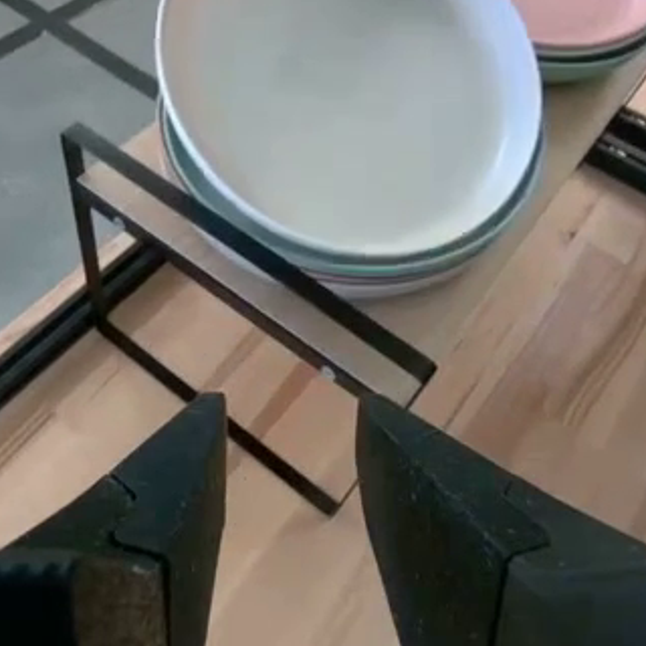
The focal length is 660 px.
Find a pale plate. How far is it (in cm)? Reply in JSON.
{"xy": [350, 81], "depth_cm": 34.6}
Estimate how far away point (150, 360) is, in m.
0.450
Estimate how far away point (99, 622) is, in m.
0.038
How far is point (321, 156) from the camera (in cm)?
32.4
